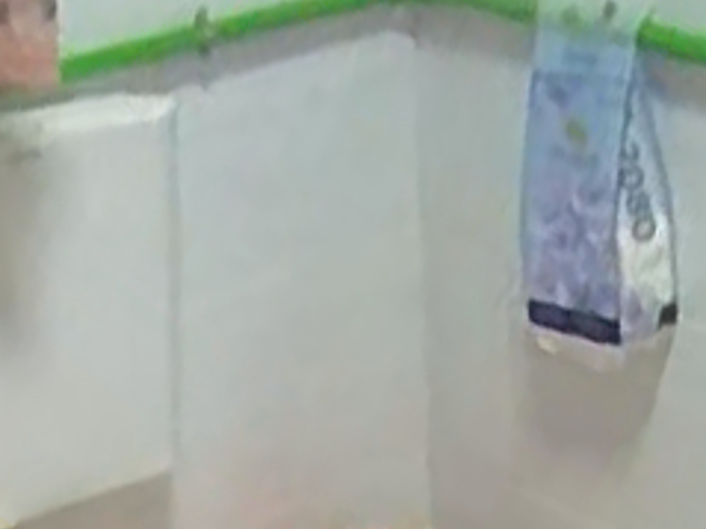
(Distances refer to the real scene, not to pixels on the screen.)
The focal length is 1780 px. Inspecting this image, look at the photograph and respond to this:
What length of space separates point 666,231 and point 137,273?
53.0 centimetres

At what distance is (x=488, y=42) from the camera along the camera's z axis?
1.859 meters

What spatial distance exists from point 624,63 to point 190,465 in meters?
0.763

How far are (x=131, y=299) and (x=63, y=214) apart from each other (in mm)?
106

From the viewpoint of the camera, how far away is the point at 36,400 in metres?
1.638

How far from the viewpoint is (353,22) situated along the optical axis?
6.524 ft

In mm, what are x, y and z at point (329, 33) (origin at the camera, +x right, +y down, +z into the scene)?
(-27, -261, 2002)

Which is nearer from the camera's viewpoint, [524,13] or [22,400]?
[22,400]

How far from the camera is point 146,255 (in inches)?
66.73

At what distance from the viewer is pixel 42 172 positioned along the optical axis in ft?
5.397

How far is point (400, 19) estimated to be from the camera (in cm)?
194.2

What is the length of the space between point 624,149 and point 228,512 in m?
0.698

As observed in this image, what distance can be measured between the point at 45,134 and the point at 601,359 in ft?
2.087

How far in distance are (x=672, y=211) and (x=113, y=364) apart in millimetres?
567

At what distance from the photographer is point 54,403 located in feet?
5.392

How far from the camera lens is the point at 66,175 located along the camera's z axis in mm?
1650

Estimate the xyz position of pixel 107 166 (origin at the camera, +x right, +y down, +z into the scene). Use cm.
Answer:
(-23.1, -9.2, 167.1)

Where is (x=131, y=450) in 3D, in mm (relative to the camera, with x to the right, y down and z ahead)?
(-206, 173, 1664)

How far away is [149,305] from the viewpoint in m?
1.701
